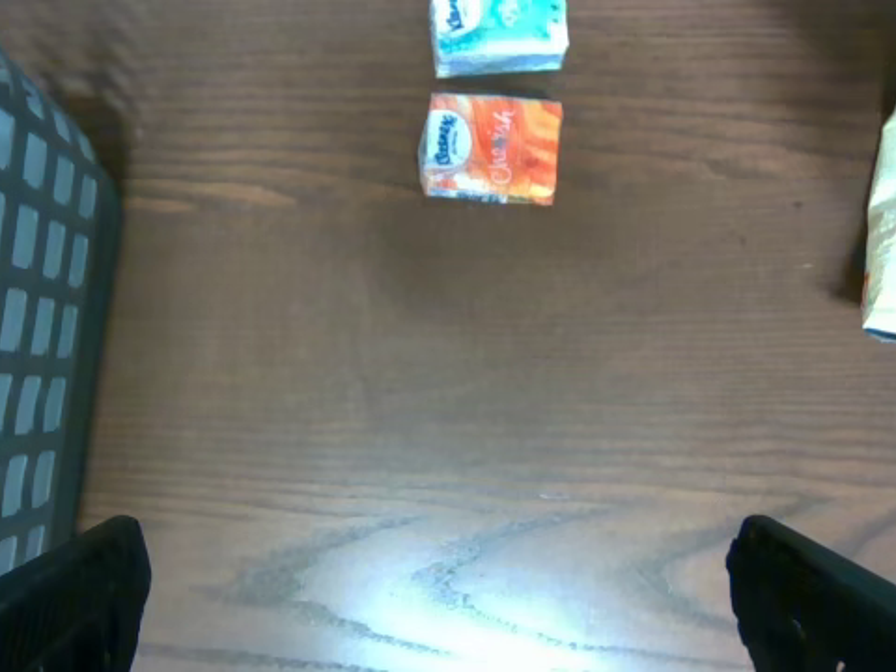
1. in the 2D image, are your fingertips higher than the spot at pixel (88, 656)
yes
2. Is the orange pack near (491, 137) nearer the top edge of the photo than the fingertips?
yes
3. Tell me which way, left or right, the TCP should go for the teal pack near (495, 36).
right
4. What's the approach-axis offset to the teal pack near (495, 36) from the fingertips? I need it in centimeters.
30.1 centimeters
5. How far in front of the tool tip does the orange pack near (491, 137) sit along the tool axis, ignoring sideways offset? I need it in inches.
10.7 inches
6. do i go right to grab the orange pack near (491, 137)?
yes
